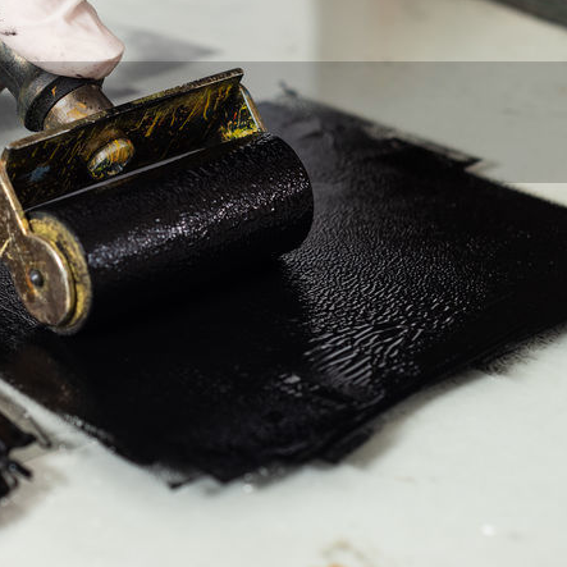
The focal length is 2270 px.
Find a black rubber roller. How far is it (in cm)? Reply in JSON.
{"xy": [179, 224], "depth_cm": 56.1}
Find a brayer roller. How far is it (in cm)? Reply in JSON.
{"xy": [113, 169], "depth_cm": 57.7}
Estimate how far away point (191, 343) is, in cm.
56.0
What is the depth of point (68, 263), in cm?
54.8
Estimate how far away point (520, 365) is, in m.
0.556
